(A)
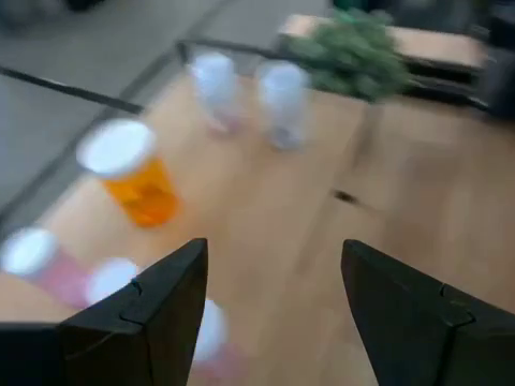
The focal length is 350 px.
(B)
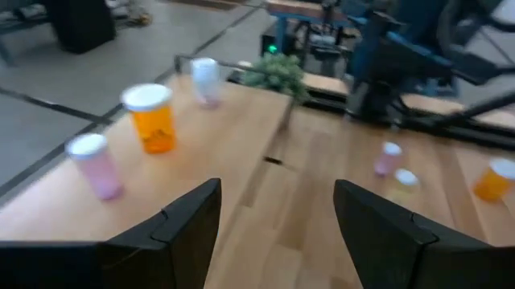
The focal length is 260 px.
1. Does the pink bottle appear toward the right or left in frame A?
Left.
